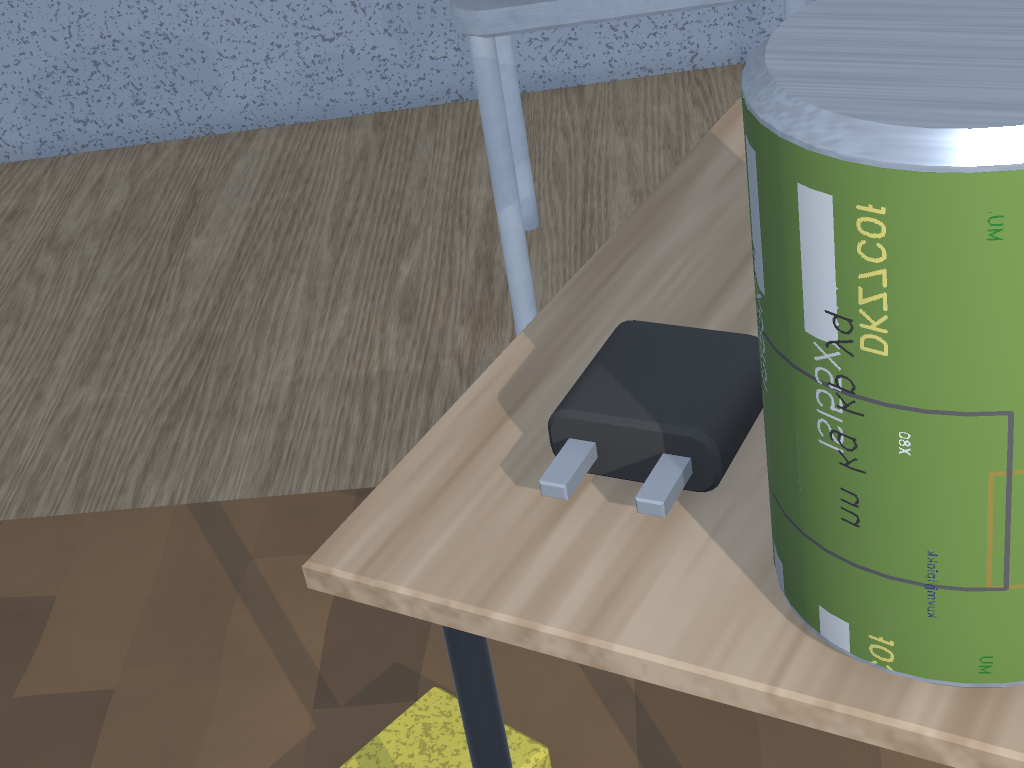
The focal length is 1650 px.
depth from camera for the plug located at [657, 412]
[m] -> Roughly 0.352 m.
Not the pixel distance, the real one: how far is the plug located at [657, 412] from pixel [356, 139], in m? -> I'd say 2.312 m.
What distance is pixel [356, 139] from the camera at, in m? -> 2.613 m, roughly.
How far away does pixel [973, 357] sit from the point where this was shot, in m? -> About 0.253 m from the camera.
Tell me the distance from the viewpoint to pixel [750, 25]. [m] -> Somewhere near 2.614 m.
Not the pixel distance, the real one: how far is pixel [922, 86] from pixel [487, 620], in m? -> The distance is about 0.141 m.
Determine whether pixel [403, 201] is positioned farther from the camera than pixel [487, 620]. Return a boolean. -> True
